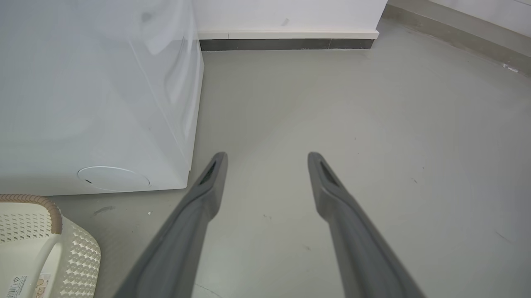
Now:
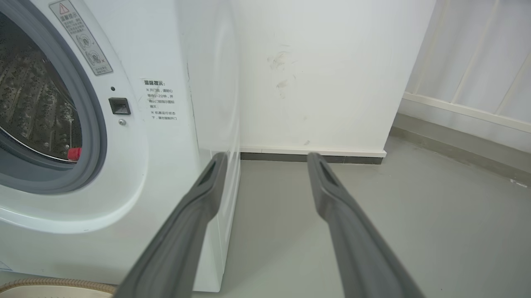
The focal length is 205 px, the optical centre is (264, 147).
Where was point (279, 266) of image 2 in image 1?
[254, 159]
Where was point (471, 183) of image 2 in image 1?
[464, 68]
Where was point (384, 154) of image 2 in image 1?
[376, 34]
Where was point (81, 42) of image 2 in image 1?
out of view
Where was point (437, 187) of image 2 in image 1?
[429, 72]
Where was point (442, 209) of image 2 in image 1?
[431, 93]
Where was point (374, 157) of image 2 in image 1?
[364, 38]
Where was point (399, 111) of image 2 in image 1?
out of view
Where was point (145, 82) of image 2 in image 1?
out of view
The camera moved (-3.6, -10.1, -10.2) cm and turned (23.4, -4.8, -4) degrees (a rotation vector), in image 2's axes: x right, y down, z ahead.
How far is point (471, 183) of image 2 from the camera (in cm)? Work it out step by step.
Same point in image 1: (464, 68)
Lens distortion: too large to triangulate
Depth by eye: about 88.2 cm
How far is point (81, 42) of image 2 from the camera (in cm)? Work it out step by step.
Same point in image 1: out of view, so can't triangulate
Depth by eye: about 22.2 cm
